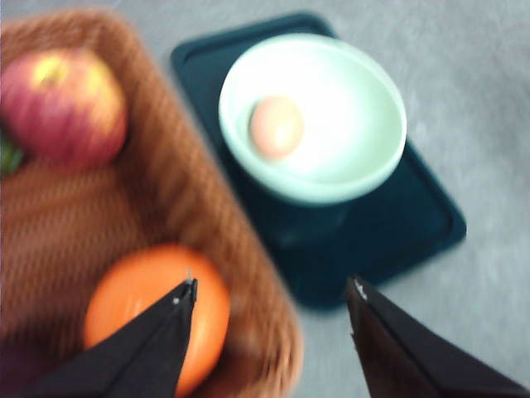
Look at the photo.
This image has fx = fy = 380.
Q: Which is closest to the camera between the tan egg and the red apple?
A: The red apple
Q: Estimate depth: the black tray. In centimeters, please.
A: 31.6 cm
Q: From this photo, how wide is the tan egg? In centimeters, please.
A: 4.4 cm
Q: Which of these two is further from the camera: the wicker basket, the green bowl?
A: The green bowl
Q: If you measured straight from the tan egg at (277, 126) to the red apple at (62, 103) with a ruler, what would you get? In centimeters, please.
A: 14.6 cm
